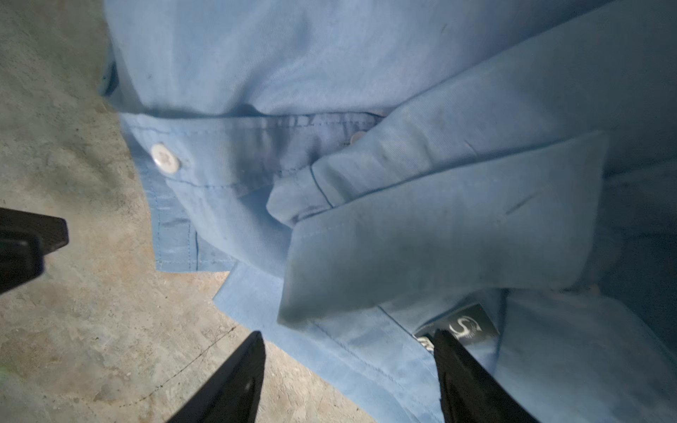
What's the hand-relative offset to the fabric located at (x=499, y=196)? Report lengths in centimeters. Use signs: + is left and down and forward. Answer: [-5.5, -5.3, +1.5]
